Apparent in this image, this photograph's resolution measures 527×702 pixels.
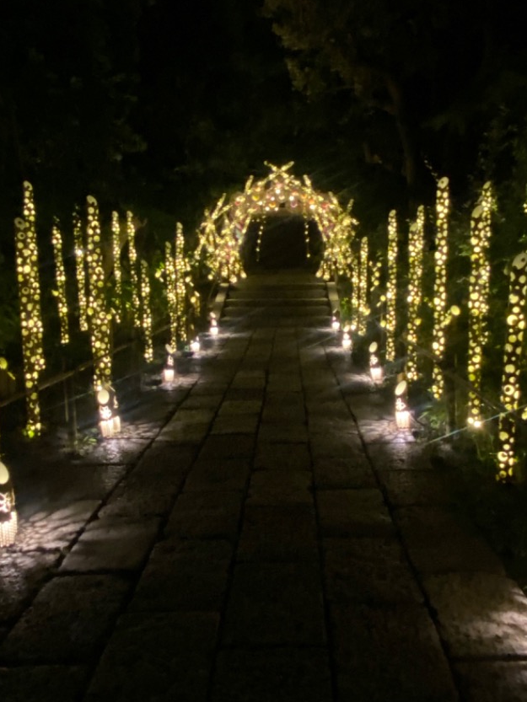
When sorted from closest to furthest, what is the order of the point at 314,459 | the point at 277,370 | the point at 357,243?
the point at 314,459 < the point at 277,370 < the point at 357,243

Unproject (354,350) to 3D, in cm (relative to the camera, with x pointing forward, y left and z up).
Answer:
(1234, -144, 1)

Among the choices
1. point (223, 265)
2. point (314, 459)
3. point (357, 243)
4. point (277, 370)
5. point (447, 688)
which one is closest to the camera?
point (447, 688)

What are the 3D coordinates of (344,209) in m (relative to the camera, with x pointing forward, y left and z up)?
(19.75, -2.04, 3.56)

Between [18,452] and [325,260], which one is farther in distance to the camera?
[325,260]

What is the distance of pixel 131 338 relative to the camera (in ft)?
35.3

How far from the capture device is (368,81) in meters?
14.9

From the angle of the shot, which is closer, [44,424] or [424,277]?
[44,424]

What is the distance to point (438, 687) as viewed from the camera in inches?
110

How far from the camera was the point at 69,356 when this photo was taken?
339 inches

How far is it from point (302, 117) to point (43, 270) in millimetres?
10733

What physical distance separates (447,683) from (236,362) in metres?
9.52

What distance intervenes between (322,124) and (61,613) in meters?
16.6

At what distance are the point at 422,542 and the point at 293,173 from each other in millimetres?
21952

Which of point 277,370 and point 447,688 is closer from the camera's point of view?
point 447,688

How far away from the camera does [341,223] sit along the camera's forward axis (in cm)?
1969

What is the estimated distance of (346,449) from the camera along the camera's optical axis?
645cm

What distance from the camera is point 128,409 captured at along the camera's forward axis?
857cm

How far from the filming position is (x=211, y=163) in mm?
16743

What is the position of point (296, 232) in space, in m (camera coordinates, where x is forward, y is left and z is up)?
(32.36, -1.36, 4.90)

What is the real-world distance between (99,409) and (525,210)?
4297 mm

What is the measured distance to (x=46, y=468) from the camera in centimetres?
601

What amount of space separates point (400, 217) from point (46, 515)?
11.9m
